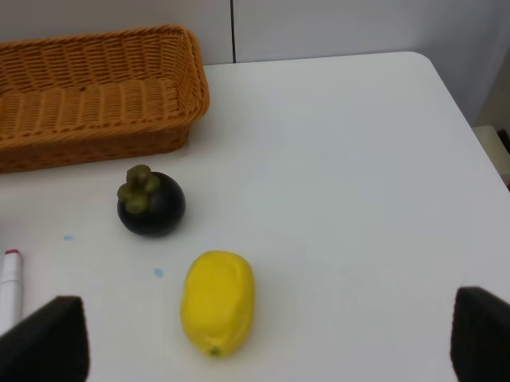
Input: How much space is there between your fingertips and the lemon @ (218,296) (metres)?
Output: 0.251 m
